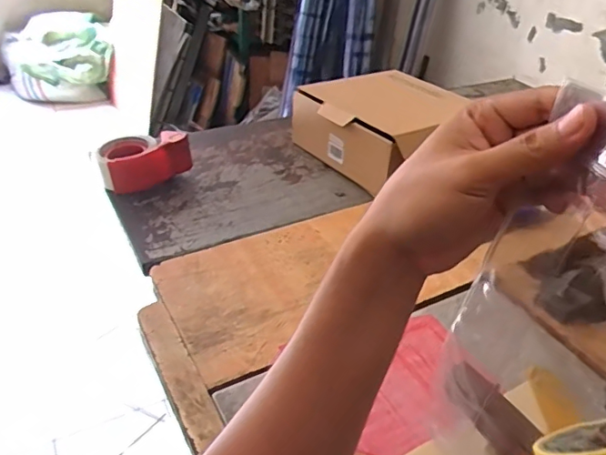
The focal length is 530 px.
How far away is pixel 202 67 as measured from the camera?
271.1 centimetres

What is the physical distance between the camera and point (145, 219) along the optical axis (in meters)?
0.80

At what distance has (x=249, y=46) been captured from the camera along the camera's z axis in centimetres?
261.2

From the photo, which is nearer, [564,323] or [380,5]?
[564,323]

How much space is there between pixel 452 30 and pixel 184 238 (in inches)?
75.67

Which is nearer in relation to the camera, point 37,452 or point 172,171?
point 172,171

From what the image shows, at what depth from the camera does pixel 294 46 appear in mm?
2235

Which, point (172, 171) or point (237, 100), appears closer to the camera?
point (172, 171)

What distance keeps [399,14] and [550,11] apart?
25.02 inches

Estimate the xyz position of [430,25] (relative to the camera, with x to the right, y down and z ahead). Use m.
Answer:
(0.560, -0.882, 2.299)

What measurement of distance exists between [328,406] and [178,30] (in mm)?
2614

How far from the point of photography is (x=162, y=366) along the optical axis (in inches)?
22.83

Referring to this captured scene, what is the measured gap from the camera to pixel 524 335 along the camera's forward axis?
0.66 metres

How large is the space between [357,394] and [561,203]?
173mm

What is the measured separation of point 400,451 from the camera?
50.8cm

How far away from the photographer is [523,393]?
1.904ft

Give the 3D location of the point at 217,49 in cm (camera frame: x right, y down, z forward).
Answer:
(-45.0, -93.1, 274.9)

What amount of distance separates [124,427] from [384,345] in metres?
1.40

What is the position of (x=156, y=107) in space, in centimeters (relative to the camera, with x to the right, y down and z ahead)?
(-73.2, -60.0, 263.3)

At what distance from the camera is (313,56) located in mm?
2255

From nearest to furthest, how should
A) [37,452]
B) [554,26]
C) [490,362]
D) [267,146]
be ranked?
[490,362], [267,146], [37,452], [554,26]

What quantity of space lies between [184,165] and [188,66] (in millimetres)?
1937

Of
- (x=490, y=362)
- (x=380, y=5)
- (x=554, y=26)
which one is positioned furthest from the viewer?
(x=380, y=5)
